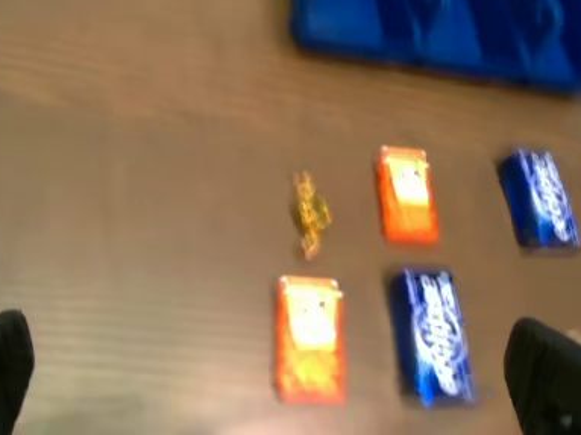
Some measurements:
### Check the length of the blue pack at pixel x=428, y=320. Reply in plain English.
Probably 7.7 centimetres.

### Can the hand, opened 10 centimetres, get around the blue pack at pixel x=428, y=320? Answer yes or no.
Yes.

### Looking at this photo, what's the depth of the blue pack at pixel x=428, y=320? Reply in plain English.
I'd estimate 30.3 centimetres.

